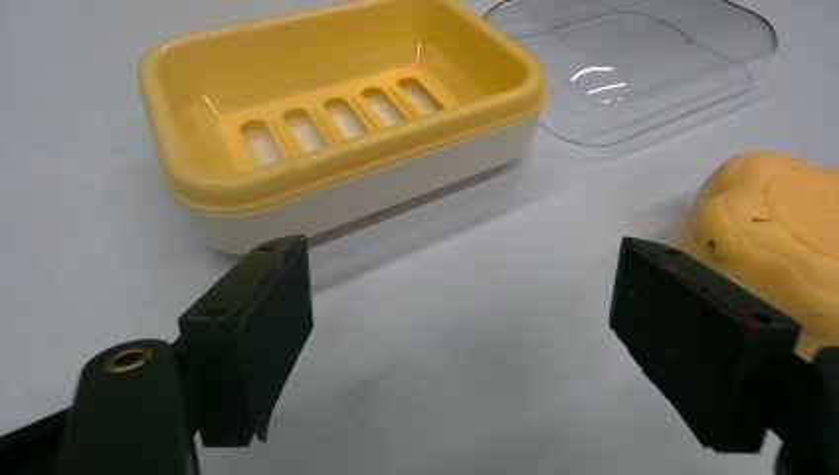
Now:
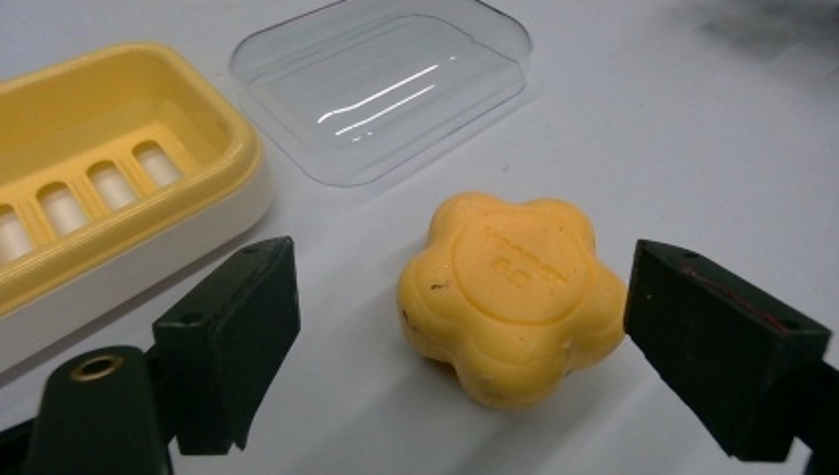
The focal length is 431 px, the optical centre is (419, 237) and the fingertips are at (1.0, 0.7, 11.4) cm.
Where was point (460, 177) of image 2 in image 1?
[698, 155]
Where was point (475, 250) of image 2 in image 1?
[791, 197]
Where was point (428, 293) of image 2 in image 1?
[748, 225]
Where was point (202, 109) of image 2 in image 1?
[480, 51]
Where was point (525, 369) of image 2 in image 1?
out of view
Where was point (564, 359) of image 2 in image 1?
out of view
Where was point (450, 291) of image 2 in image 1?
[773, 226]
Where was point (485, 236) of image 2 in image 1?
[798, 187]
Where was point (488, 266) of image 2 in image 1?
[809, 212]
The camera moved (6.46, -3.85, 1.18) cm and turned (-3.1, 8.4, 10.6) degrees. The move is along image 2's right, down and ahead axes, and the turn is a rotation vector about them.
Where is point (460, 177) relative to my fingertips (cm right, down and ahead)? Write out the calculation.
Match in image 1: (698, 155)
Lens distortion: small
Without the rotation = (698, 155) rotated by (3.1, -8.4, -10.6) degrees = (599, 96)
Parallax in x = 599 - 460 = 139 px
Pixels from centre = 599 - 419 = 180 px
Depth = (focal length * move right - pixels from centre * move ahead) / parallax = (431 * 6.46 - 180 * 1.18) / 139 = (2784.26 - 212.4) / 139 = 2571.86 / 139 = 18.5 cm
Right of the camera = (x - centre x) * depth / focal length = (460 - 419) * 18.5 / 431 = 1.8 cm
Down from the camera = (y - centre y) * depth / focal length = (177 - 237) * 18.5 / 431 = -2.6 cm
From the fingertips = (right, down, depth) - fingertips = (1.8, -2.6, 18.5) - (1.0, 0.7, 11.4) = (0.8, -3.3, 7.1) cm
Between the fingers? no
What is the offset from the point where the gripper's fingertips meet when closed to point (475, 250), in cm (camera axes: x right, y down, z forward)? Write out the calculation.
Match in image 1: (791, 197)
Lens distortion: small
Without the rotation = (791, 197) rotated by (3.1, -8.4, -10.6) degrees = (682, 123)
Parallax in x = 682 - 475 = 207 px
Pixels from centre = 682 - 419 = 263 px
Depth = (focal length * move right - pixels from centre * move ahead) / parallax = (431 * 6.46 - 263 * 1.18) / 207 = (2784.26 - 310.34) / 207 = 2473.92 / 207 = 12.0 cm
Right of the camera = (x - centre x) * depth / focal length = (475 - 419) * 12.0 / 431 = 1.6 cm
Down from the camera = (y - centre y) * depth / focal length = (250 - 237) * 12.0 / 431 = 0.4 cm
From the fingertips = (right, down, depth) - fingertips = (1.6, 0.4, 12.0) - (1.0, 0.7, 11.4) = (0.6, -0.3, 0.6) cm
Between the fingers? maybe
